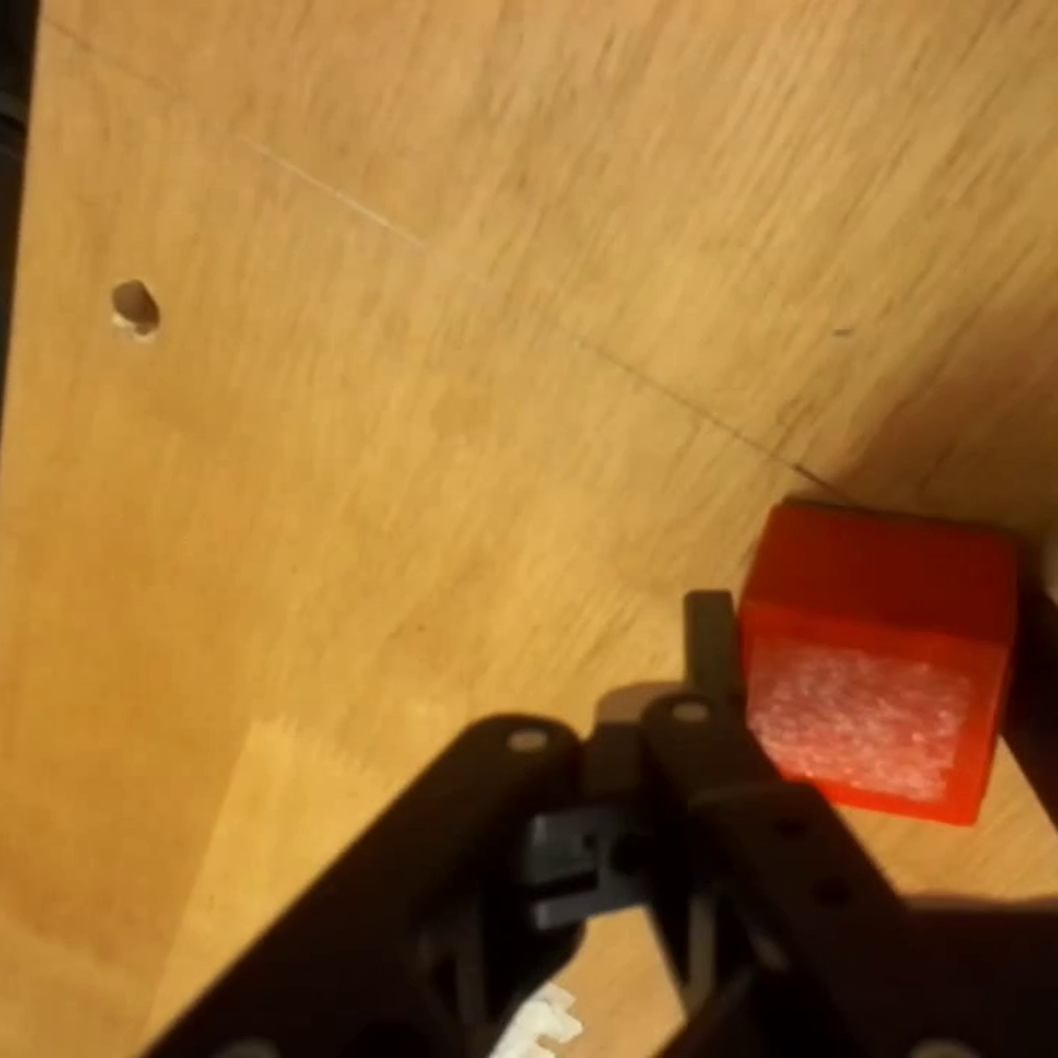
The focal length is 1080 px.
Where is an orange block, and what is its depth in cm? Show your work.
Location: (876, 619)
Edges: (742, 638), (1007, 682)
Size in pixels = √((1007 − 742)² + (682 − 638)²) = 269 px
Actual size ≈ 3.6 cm
Distance = focal length × actual size ÷ size in pixels = 1080 × 3.6 ÷ 269 = 14.5 cm
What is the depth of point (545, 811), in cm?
11.1
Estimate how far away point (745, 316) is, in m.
0.158
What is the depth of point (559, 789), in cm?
11.4
